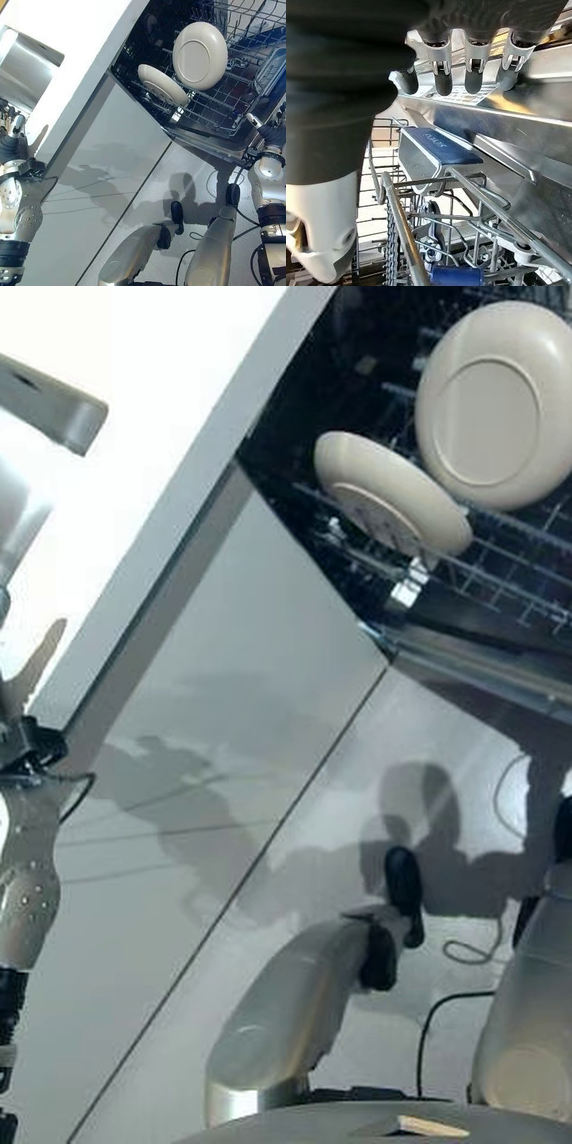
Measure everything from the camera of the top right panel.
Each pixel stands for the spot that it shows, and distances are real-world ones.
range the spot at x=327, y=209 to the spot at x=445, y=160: 6.2 in
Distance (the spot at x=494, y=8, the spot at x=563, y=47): 3.7 in
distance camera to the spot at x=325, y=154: 2.6 in
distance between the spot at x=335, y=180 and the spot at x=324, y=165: 0.3 in
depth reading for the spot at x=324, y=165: 2.7 in
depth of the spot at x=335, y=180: 2.9 in
